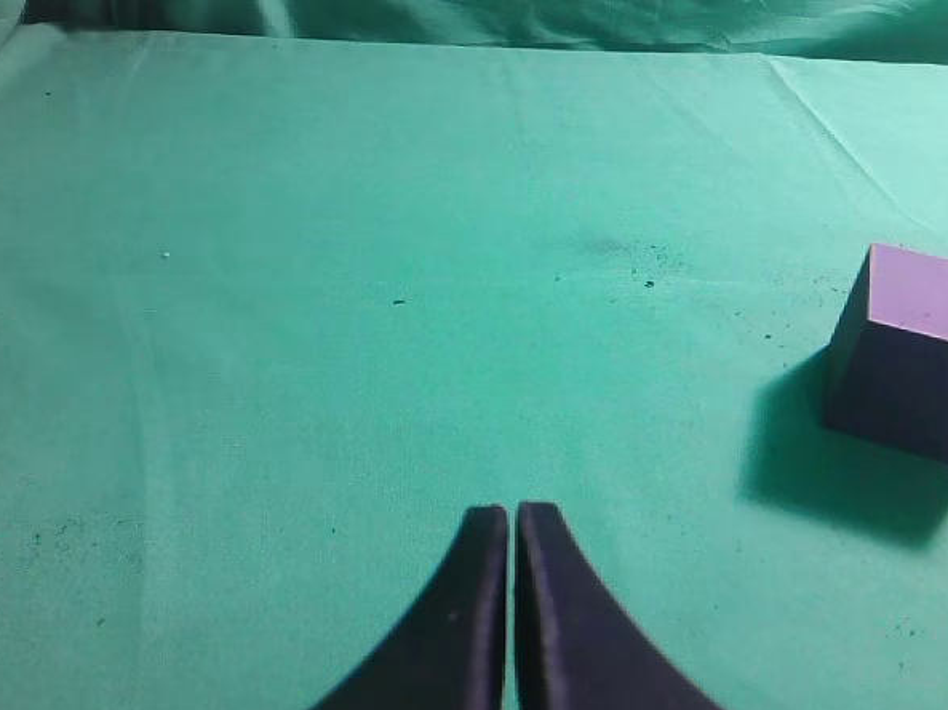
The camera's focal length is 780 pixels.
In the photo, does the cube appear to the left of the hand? no
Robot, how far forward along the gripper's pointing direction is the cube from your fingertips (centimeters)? 18.1
